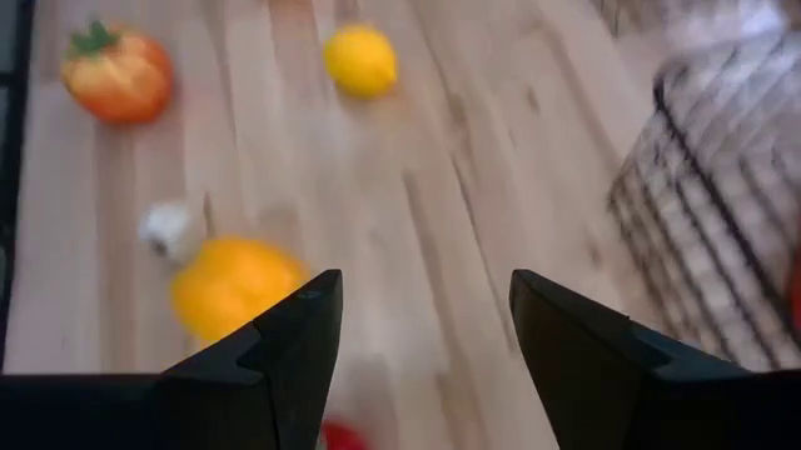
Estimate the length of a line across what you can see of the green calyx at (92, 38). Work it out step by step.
True size ≈ 3.4 cm
Endpoints: (68, 51), (106, 31)
Size in pixels = √((106 - 68)² + (51 - 31)²) = 43 px
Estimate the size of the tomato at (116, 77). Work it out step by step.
True size ≈ 7.7 cm
Endpoints: (106, 121), (129, 28)
Size in pixels = √((129 - 106)² + (121 - 28)²) = 96 px
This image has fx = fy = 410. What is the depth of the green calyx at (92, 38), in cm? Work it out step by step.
Depth = focal length · true size / size in pixels = 410 · 3.4 / 43 = 32.4 cm
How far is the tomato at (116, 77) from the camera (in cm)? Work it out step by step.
Depth = focal length · true size / size in pixels = 410 · 7.7 / 96 = 32.9 cm
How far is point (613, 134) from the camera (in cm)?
34.2
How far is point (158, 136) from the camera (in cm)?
35.8
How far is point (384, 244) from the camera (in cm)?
31.8
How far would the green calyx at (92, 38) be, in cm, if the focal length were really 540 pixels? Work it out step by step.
Depth = focal length · true size / size in pixels = 540 · 3.4 / 43 = 42.7 cm
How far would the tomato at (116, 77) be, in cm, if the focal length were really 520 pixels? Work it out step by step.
Depth = focal length · true size / size in pixels = 520 · 7.7 / 96 = 41.7 cm
